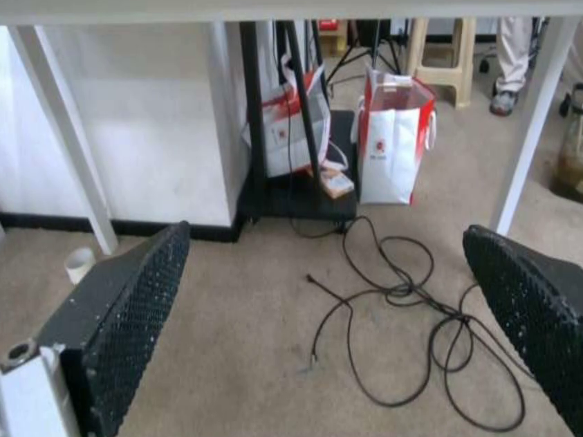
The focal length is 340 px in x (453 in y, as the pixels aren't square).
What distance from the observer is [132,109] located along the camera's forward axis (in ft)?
3.379

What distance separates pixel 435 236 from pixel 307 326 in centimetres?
52.8

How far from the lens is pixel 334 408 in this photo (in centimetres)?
82.8

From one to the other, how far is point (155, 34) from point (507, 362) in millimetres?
1137

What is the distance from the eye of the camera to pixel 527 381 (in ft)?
2.686

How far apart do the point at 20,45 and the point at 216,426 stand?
0.883 meters

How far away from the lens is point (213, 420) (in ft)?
2.732

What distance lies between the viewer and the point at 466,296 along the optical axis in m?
0.990

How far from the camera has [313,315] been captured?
99.6cm

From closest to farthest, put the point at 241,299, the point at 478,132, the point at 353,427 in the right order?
1. the point at 353,427
2. the point at 241,299
3. the point at 478,132

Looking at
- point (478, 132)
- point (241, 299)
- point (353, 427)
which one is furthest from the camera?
point (478, 132)

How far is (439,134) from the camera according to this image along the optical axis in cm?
163.5

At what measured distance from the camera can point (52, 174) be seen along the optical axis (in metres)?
1.194

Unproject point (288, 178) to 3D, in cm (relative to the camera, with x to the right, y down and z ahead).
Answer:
(-0.8, -11.3, 127.6)

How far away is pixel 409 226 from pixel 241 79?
0.730 meters

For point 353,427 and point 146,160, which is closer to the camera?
point 353,427

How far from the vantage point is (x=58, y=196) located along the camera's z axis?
1.239m

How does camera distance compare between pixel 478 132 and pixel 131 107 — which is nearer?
pixel 131 107

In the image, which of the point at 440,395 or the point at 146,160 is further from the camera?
the point at 146,160

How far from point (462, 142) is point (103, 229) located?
5.078ft

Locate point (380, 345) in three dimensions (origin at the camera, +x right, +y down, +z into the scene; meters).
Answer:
(0.245, 0.263, 0.919)

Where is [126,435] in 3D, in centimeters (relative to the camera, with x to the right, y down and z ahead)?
(-40.8, 40.4, 83.4)

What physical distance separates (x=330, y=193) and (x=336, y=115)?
1.539ft
